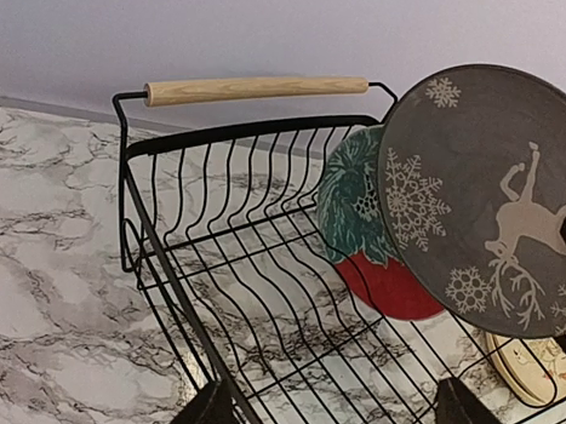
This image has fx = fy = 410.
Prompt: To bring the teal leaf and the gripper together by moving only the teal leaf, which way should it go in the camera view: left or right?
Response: left

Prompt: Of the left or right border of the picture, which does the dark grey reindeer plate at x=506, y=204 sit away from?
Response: left

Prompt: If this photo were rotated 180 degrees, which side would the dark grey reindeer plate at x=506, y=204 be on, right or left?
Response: left

